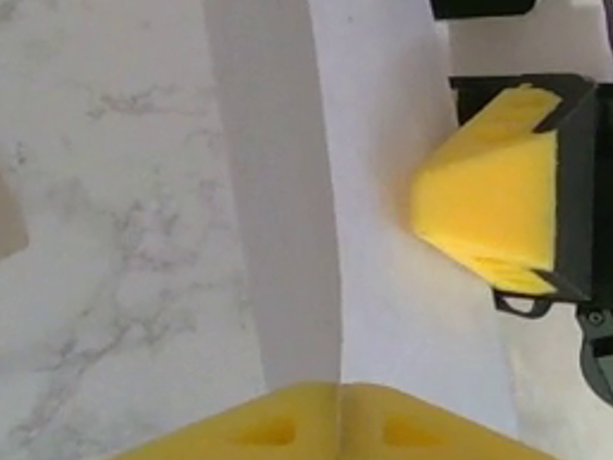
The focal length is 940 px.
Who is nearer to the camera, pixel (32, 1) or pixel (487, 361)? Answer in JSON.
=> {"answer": "pixel (487, 361)"}
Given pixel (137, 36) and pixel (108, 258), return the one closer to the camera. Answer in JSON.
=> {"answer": "pixel (108, 258)"}
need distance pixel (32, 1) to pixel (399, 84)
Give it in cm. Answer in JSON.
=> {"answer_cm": 44.2}
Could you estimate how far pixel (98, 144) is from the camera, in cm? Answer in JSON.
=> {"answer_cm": 61.9}
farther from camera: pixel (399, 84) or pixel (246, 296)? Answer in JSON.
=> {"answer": "pixel (246, 296)"}
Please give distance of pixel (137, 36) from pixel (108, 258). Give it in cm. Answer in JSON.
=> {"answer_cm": 18.5}
